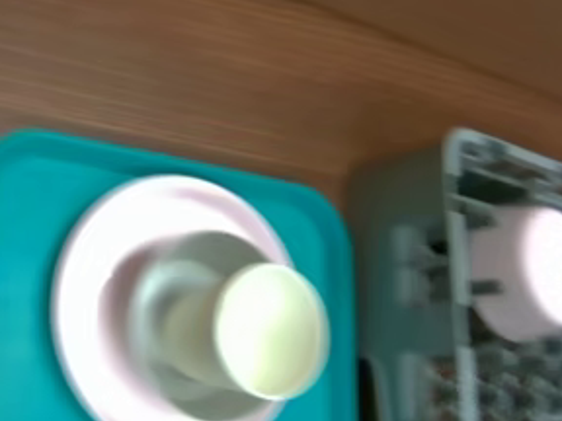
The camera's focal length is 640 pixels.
Q: Can you tell me which is farther away, the point at (57,301) or the point at (514,186)?
A: The point at (514,186).
Q: Can you tell me which is farther away, the point at (102,316) or the point at (418,26)?
A: The point at (418,26).
Q: Can you tell me which is farther away, the point at (200,326) or the point at (338,147)?
A: The point at (338,147).
Q: I'd like the distance from the camera to the point at (114,151).
A: I'd say 41.6 centimetres.
Q: Any idea how far the point at (514,186) is from the point at (338,147)?
A: About 16.2 centimetres apart.
